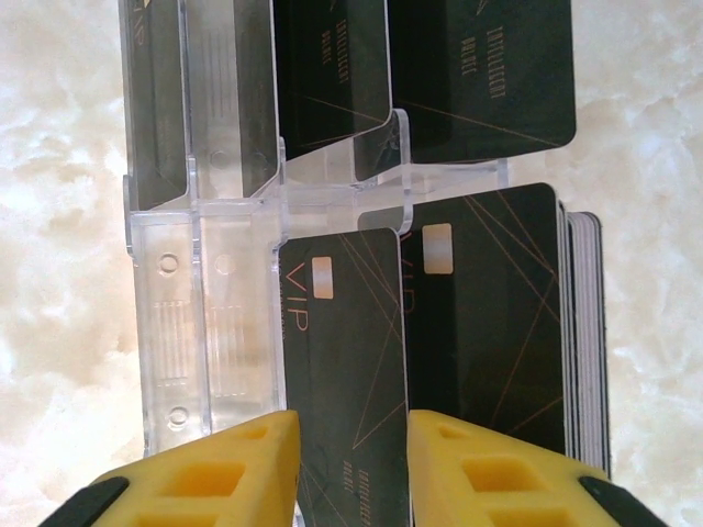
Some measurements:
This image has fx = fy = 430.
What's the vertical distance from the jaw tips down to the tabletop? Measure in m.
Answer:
Roughly 0.091m.
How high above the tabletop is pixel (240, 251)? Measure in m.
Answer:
Roughly 0.000m.
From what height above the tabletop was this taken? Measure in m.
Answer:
Roughly 0.182m.
